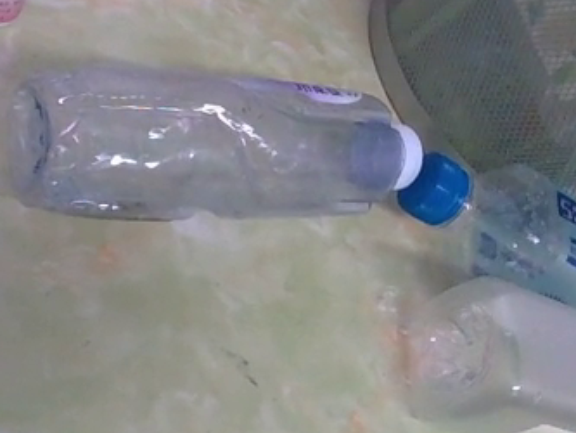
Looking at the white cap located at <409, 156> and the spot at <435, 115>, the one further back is the spot at <435, 115>.
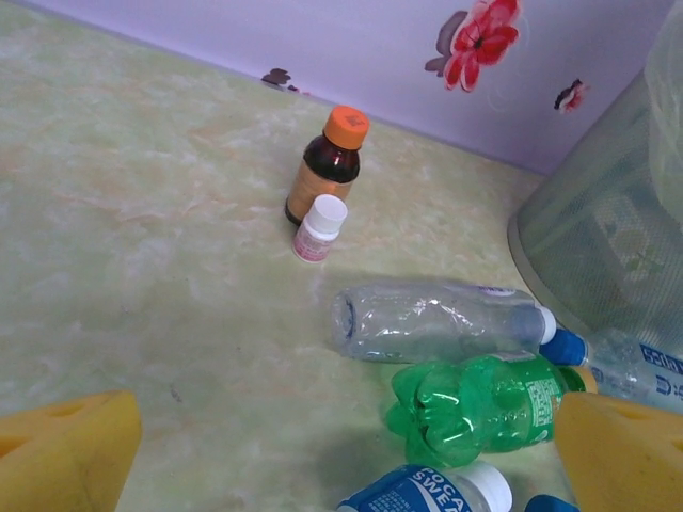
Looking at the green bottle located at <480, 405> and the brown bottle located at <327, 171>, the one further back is the brown bottle.
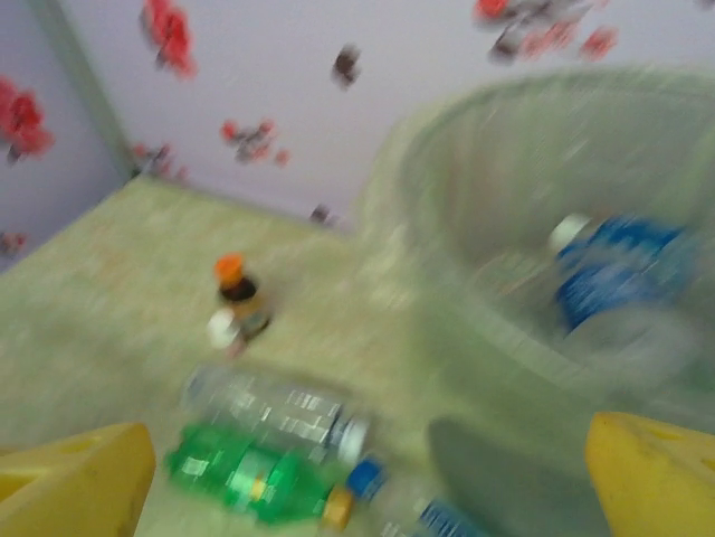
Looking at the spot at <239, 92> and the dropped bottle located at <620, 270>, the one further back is the spot at <239, 92>.
